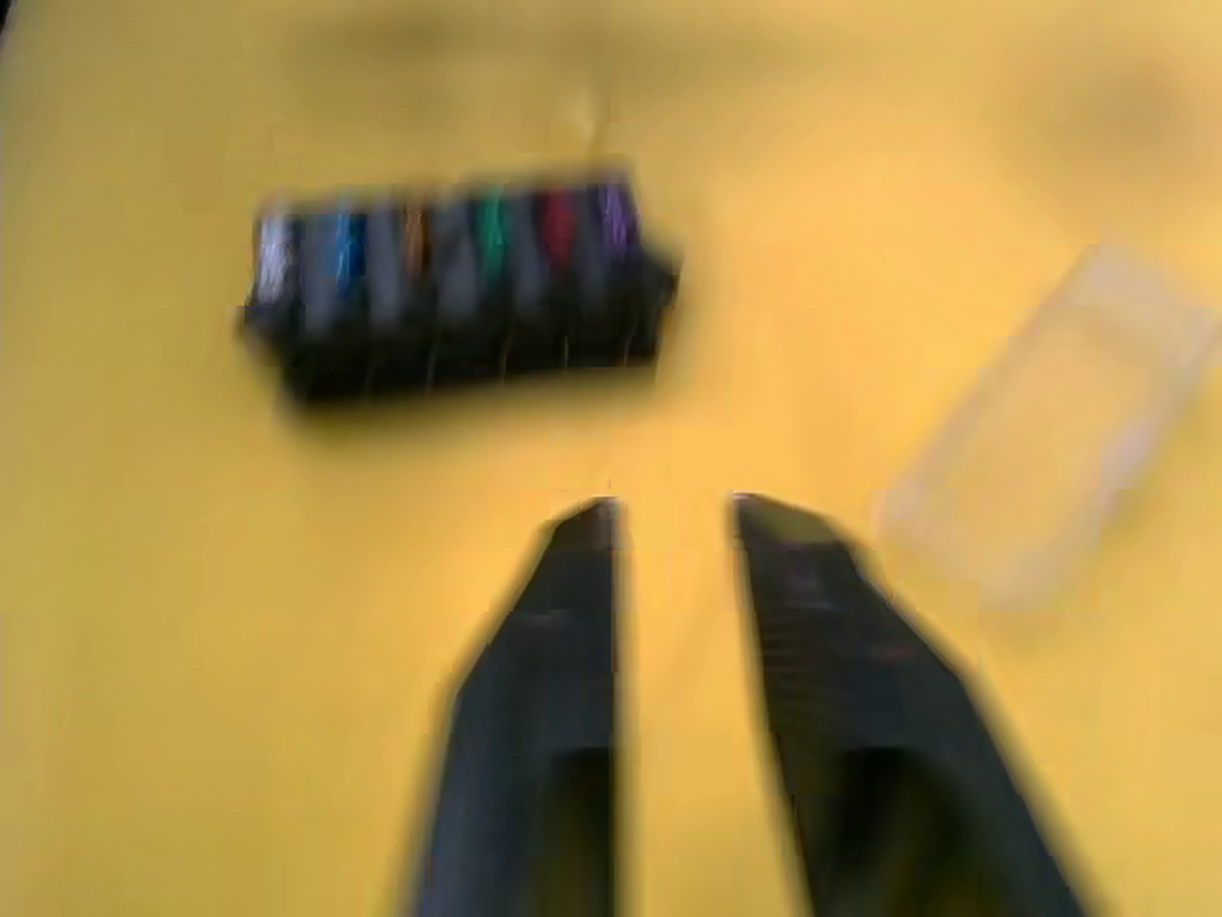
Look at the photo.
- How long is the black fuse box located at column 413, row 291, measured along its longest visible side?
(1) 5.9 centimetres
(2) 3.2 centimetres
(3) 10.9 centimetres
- 3
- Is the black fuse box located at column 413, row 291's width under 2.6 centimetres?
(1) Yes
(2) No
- 2
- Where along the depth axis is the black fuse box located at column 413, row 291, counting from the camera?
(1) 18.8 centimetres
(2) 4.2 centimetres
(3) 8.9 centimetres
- 1
